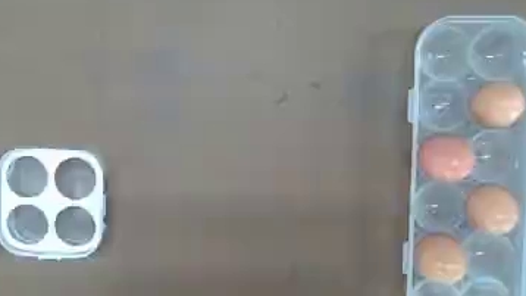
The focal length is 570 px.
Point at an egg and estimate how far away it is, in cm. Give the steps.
Location: (497, 105)
Endpoints: (498, 83), (498, 127)
Size in pixels = 127 - 83 = 44 px
Actual size ≈ 4.0 cm
Depth = focal length * actual size / size in pixels = 570 * 4.0 / 44 = 51.8 cm
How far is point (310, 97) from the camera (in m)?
0.557
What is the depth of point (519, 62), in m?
0.523
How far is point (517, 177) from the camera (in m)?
0.538
